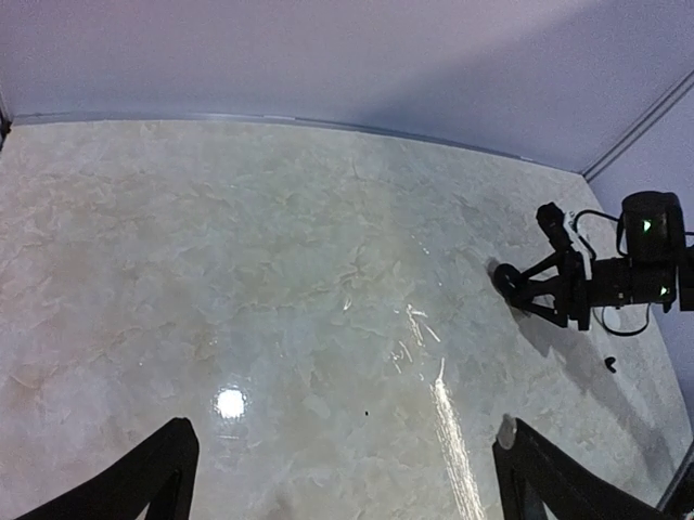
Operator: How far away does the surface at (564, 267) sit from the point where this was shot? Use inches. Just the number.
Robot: 14.6
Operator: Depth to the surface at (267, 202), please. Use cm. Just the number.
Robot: 37.5
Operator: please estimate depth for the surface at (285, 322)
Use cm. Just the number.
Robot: 31.8
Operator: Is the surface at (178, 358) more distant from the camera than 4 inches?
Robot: yep
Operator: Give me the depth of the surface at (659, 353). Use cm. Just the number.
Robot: 55.9
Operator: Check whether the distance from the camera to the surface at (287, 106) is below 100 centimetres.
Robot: yep
